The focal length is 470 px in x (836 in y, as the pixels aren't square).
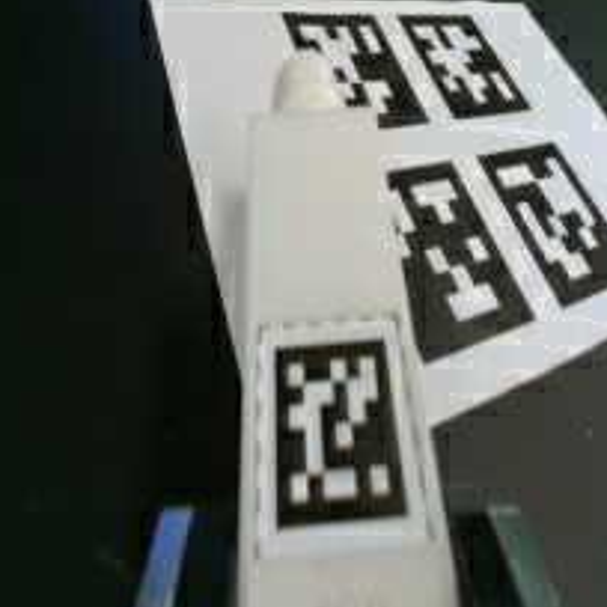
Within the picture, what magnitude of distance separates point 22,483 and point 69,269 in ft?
0.113

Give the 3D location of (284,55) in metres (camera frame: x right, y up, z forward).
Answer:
(-0.008, 0.055, 0.184)

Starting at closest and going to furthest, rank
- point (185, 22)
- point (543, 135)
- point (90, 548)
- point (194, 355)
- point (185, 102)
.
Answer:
1. point (90, 548)
2. point (194, 355)
3. point (185, 102)
4. point (185, 22)
5. point (543, 135)

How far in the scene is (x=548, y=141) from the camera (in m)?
0.207

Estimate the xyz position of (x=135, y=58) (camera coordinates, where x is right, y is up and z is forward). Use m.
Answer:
(-0.057, 0.047, 0.160)

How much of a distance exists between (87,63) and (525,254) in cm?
15.3

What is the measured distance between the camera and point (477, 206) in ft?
0.562

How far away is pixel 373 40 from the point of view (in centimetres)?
20.7

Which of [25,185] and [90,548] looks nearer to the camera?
[90,548]

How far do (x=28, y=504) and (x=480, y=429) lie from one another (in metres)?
0.107

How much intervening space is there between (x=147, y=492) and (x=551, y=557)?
0.315 feet

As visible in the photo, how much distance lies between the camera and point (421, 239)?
0.510ft

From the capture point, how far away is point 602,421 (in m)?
0.140

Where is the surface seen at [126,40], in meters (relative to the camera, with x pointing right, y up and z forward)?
(-0.061, 0.051, 0.163)

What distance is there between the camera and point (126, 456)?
10.1 cm

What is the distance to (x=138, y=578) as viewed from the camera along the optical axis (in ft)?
0.300

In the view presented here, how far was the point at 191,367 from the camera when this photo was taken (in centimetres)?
11.4

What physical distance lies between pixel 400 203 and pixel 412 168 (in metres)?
0.016

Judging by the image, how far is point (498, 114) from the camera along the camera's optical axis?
8.08 inches

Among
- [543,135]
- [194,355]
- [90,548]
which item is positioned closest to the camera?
[90,548]

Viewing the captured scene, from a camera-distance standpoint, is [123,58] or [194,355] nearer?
[194,355]

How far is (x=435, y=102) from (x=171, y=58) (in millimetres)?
107
